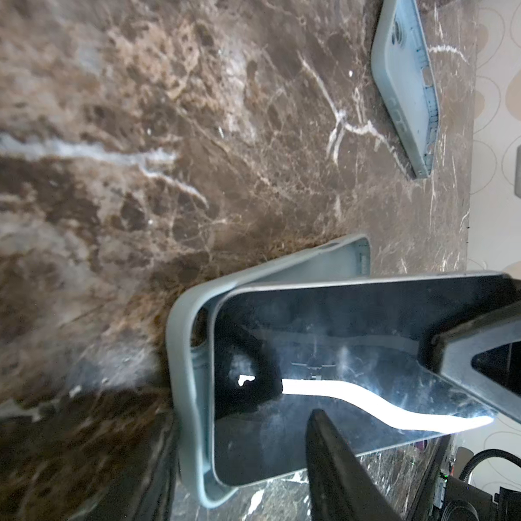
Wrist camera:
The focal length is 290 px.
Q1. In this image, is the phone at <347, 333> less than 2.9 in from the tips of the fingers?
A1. Yep

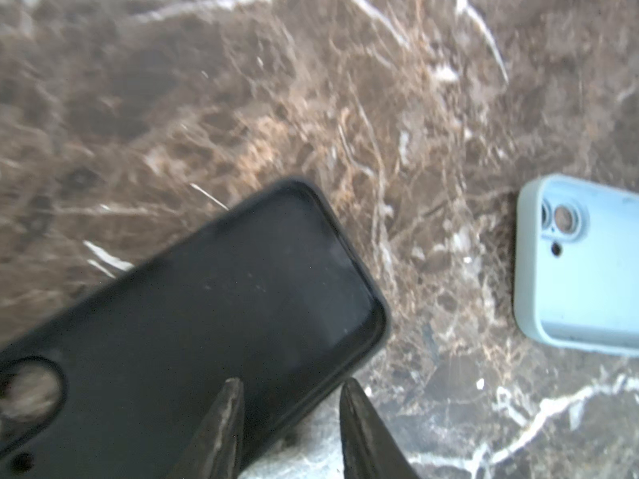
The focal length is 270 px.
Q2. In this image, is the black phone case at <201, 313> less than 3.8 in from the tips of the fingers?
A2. Yep

